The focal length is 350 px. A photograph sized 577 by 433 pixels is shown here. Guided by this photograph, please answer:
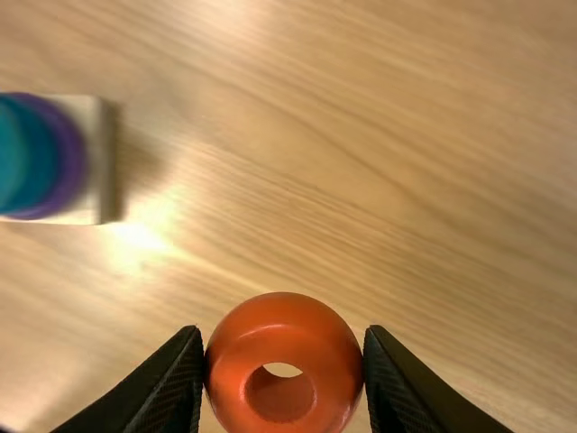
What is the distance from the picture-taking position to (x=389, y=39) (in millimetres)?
221

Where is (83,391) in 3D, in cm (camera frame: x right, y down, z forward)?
(-15.0, 13.1, 26.1)

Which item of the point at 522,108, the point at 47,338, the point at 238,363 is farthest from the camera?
the point at 47,338

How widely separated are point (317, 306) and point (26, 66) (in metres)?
0.27

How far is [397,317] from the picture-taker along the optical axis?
0.778 feet

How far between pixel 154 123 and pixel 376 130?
149 mm

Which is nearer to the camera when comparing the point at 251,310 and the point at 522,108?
the point at 251,310

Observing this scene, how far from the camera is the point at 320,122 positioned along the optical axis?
0.23 m

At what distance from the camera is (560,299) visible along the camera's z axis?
0.749ft

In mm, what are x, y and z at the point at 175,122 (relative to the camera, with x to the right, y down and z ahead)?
(-73, -65, 237)

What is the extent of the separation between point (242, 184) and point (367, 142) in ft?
0.28

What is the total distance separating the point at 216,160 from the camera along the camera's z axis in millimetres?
237

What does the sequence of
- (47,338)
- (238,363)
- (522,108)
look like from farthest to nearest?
(47,338)
(522,108)
(238,363)

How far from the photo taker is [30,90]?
0.24 meters

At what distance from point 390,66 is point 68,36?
21.8cm

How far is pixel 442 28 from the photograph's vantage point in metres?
0.22

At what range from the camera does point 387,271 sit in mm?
235

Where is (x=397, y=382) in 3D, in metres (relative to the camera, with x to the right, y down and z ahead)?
(0.023, 0.032, 0.068)

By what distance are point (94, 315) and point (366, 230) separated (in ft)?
0.67

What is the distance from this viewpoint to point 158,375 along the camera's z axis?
0.07m

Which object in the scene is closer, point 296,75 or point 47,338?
point 296,75

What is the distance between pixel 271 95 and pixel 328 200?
79mm
